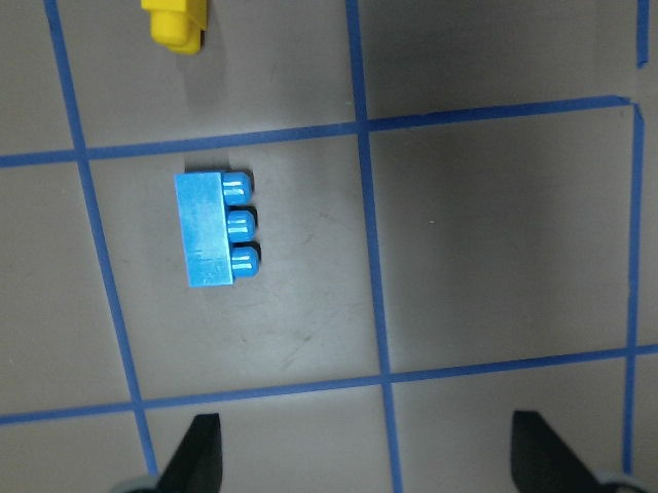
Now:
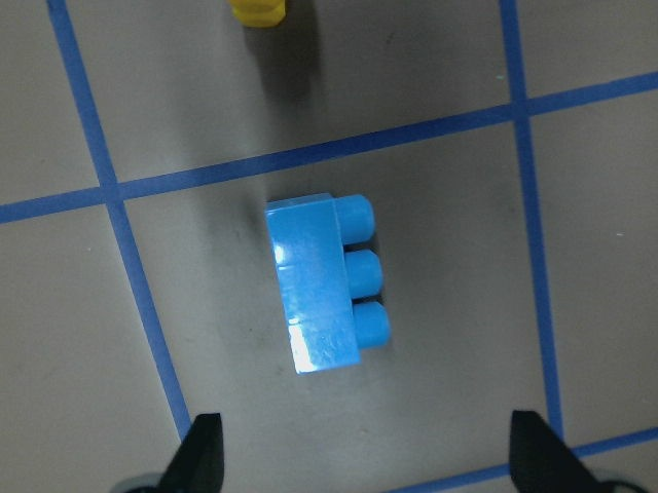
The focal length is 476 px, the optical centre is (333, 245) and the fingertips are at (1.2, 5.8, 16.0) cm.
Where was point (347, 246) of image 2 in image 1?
[230, 206]
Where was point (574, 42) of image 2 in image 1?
[401, 84]
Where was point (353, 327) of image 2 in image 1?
[229, 259]
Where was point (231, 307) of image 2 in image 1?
[156, 242]
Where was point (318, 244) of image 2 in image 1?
[208, 203]
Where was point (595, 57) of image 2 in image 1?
[417, 95]
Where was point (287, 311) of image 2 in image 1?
[185, 245]
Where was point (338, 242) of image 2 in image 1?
[221, 203]
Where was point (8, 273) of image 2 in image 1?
[8, 203]
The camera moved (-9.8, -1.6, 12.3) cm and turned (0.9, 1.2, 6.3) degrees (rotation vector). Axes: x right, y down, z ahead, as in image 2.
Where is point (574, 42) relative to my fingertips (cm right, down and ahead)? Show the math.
Same point in image 1: (401, 84)
Lens distortion: small
Corrected for the turn = (401, 84) rotated by (-0.9, -1.2, -6.3) degrees = (373, 87)
Shift in x = 373 − 574 = -201 px
Pixels from centre = 373 − 333 = 40 px
Depth = (focal length × move right − pixels from centre × move ahead) / shift = (476 × (-9.8) − 40 × 12.3) / (-201) = (-4664.8 − 492) / (-201) = -5156.8 / (-201) = 25.7 cm
Right of the camera = (x − centre x) × depth / focal length = (574 − 333) × 25.7 / 476 = 13.0 cm
Down from the camera = (y − centre y) × depth / focal length = (42 − 245) × 25.7 / 476 = -11.0 cm
Offset = (right, down, depth) − fingertips = (13.0, -11.0, 25.7) − (1.2, 5.8, 16.0) = (11.8, -16.8, 9.7) cm
Is that point where the fingertips would close? no
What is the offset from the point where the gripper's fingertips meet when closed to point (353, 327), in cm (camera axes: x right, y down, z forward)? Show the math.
Same point in image 1: (229, 259)
Lens distortion: small
Corrected for the turn = (229, 259) rotated by (-0.9, -1.2, -6.3) degrees = (221, 279)
Shift in x = 221 − 353 = -132 px
Pixels from centre = 221 − 333 = -112 px
Depth = (focal length × move right − pixels from centre × move ahead) / shift = (476 × (-9.8) − (-112) × 12.3) / (-132) = (-4664.8 − (-1377.6)) / (-132) = -3287.2 / (-132) = 24.9 cm
Right of the camera = (x − centre x) × depth / focal length = (353 − 333) × 24.9 / 476 = 1.0 cm
Down from the camera = (y − centre y) × depth / focal length = (327 − 245) × 24.9 / 476 = 4.3 cm
Offset = (right, down, depth) − fingertips = (1.0, 4.3, 24.9) − (1.2, 5.8, 16.0) = (-0.2, -1.5, 8.9) cm
Is that point where the fingertips would close? no
